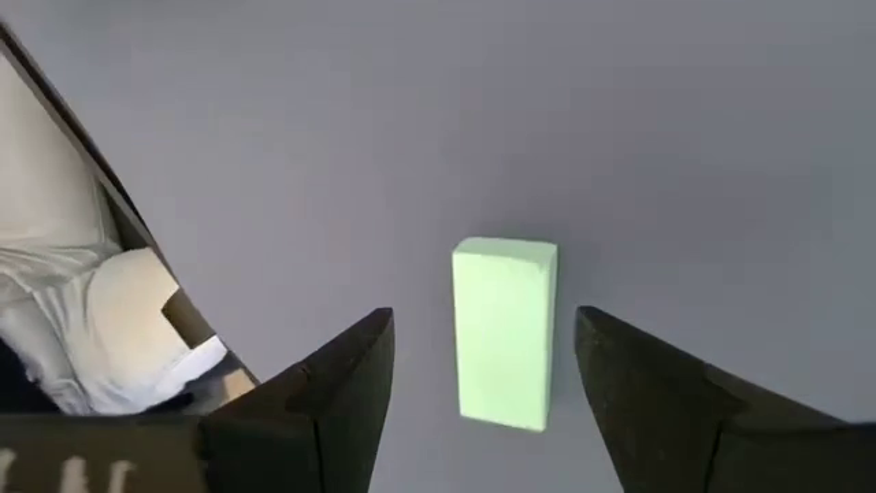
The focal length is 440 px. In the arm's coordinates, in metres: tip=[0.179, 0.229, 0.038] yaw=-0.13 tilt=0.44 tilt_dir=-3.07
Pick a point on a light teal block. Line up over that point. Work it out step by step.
Light teal block: at (503, 267)
Spot straight below the gripper: (508, 284)
Gap right in the image ~ -0.002 m
Gap up in the image ~ 0.005 m
Image right, in the arm's axes = (cos(yaw), sin(yaw)) = (cos(-0.13), sin(-0.13)) = (0.992, -0.130)
Image up, in the arm's axes = (-sin(yaw), cos(yaw)) = (0.130, 0.992)
Move = gap right * image right + gap up * image up = -0.002 * (0.992, -0.130) + 0.005 * (0.130, 0.992) = (-0.001, 0.005) m
New position = tip + move = (0.179, 0.229) + (-0.001, 0.005) = (0.178, 0.234) m
Length of the move = sqrt((-0.001)**2 + 0.005**2) = 0.005 m
Already lined up (within 0.02 m)? 0.005 < 0.02, so yes
